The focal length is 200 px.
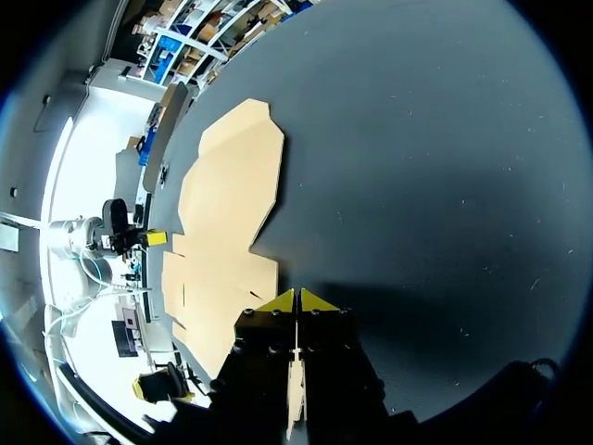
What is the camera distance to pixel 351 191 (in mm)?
118

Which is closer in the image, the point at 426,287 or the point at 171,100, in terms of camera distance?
the point at 426,287

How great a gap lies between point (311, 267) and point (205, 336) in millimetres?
218

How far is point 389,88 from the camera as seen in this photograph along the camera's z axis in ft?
0.34

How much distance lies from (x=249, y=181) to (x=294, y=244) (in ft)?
0.28

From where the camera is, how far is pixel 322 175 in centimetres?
13.3

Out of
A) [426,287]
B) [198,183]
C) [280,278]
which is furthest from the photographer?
[198,183]

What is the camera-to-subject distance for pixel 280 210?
15.5 cm

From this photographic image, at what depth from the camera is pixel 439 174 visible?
8.3cm

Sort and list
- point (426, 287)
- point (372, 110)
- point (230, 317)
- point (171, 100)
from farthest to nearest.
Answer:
point (171, 100) > point (230, 317) > point (372, 110) > point (426, 287)

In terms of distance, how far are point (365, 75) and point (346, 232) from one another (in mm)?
126

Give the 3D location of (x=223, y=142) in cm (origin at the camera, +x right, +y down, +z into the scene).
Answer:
(-10.6, -11.4, 24.5)

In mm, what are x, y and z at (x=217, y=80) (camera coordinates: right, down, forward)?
(-213, -373, 377)

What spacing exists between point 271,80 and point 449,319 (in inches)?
11.37

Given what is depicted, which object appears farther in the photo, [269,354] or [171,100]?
[171,100]

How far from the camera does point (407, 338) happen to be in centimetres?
8.2

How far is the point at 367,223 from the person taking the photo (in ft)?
0.36

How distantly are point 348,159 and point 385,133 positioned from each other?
0.03 metres

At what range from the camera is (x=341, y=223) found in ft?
0.39

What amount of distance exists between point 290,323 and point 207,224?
0.21 m

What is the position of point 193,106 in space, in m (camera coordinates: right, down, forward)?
(-0.344, -0.381, 0.485)

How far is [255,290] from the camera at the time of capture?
6.36 inches

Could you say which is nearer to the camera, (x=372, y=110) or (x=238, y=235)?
(x=372, y=110)
